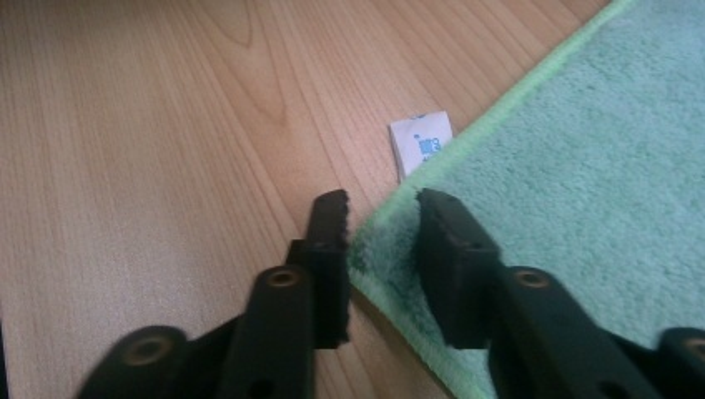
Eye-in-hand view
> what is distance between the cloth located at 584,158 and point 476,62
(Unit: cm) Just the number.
5.3
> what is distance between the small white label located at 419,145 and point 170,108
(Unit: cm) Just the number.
9.2
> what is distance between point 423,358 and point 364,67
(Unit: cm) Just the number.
10.4
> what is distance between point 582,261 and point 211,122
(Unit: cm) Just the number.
13.2
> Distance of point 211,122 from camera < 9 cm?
no
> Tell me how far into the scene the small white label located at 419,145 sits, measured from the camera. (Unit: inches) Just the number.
5.0
